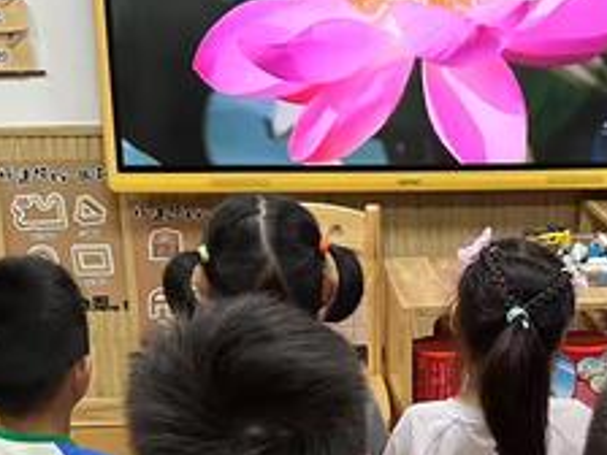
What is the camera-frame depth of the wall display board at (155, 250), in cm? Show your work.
Opposite edges: (143, 198), (140, 333)
Actual size across the view ≈ 36.2 cm
Size in the image = √((143 - 140)² + (333 - 198)²) = 135 px
Focal length ≈ 1260 px
Depth = focal length × actual size / size in the image = 1260 × 36.2 / 135 = 337.9 cm
